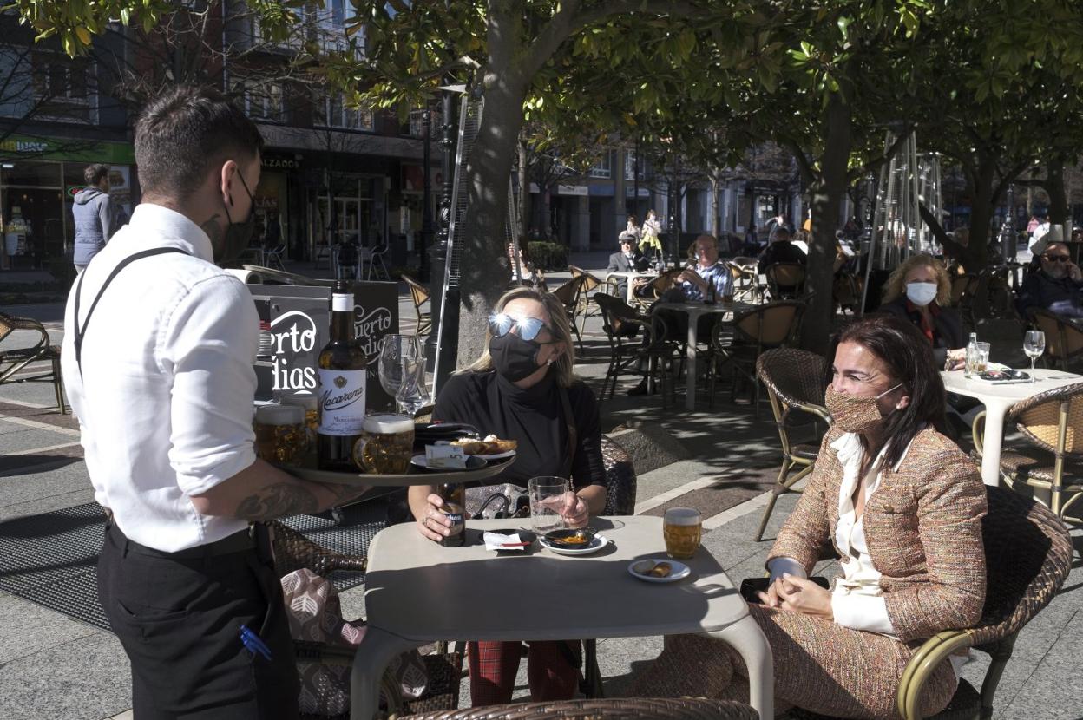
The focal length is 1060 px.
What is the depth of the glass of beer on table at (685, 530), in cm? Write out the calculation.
Opposite edges: (682, 507), (682, 559)
Actual span ~ 13.8 cm
Apparent span = 559 - 507 = 52 px
Distance from the camera = focal length * actual span / apparent span = 1060 * 13.8 / 52 = 281.3 cm
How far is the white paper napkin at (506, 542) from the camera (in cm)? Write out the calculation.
Opposite edges: (483, 541), (530, 543)
Actual span ~ 12.9 cm
Apparent span = sqrt((530 - 483)**2 + (543 - 541)**2) = 47 px
Distance from the camera = focal length * actual span / apparent span = 1060 * 12.9 / 47 = 290.9 cm
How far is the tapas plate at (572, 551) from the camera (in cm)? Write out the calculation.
Opposite edges: (542, 547), (609, 543)
Actual span ~ 18.1 cm
Apparent span = sqrt((609 - 542)**2 + (547 - 543)**2) = 67 px
Distance from the camera = focal length * actual span / apparent span = 1060 * 18.1 / 67 = 286.4 cm
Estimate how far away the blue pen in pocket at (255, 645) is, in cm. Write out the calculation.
Opposite edges: (240, 627), (269, 660)
Actual span ~ 8.3 cm
Apparent span = sqrt((269 - 240)**2 + (660 - 627)**2) = 44 px
Distance from the camera = focal length * actual span / apparent span = 1060 * 8.3 / 44 = 200.0 cm
